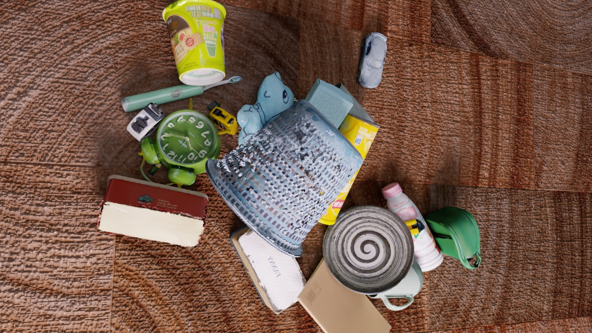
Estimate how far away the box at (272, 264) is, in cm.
80.6
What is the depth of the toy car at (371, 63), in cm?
93.0
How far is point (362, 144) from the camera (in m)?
0.784
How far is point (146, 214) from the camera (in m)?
0.675
